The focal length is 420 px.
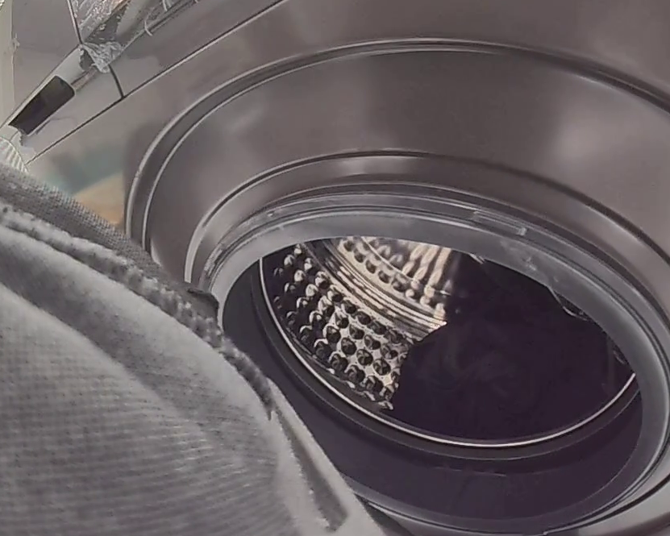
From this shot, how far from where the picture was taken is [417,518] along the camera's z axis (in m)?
0.372

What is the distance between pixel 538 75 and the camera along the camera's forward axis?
0.427 feet

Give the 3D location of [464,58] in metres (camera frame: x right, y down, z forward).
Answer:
(0.048, -0.069, 0.135)

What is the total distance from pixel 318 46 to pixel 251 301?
248 mm

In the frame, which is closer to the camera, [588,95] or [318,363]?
[588,95]

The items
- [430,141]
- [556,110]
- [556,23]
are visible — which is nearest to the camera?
[556,23]

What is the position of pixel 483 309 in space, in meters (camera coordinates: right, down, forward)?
(0.168, 0.050, 0.492)

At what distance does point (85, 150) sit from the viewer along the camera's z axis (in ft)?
0.813

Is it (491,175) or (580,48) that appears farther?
(491,175)

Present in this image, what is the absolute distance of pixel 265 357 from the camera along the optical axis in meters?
0.379

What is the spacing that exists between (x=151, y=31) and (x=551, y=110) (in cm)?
17.7

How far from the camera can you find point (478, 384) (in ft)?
1.461

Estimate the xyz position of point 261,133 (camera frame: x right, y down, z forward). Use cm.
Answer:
(-3.4, -6.5, 19.4)

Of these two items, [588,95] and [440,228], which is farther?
[440,228]

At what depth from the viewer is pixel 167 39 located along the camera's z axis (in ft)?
0.541

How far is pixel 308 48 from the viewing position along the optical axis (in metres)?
0.148

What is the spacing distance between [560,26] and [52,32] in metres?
0.258

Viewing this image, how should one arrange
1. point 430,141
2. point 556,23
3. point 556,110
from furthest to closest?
point 430,141 > point 556,110 > point 556,23

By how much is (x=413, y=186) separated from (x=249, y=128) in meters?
0.082

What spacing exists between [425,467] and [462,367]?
4.16 inches

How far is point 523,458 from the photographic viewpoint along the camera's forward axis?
0.368 m

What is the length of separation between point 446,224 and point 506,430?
313 mm

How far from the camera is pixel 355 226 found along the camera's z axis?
0.200 m
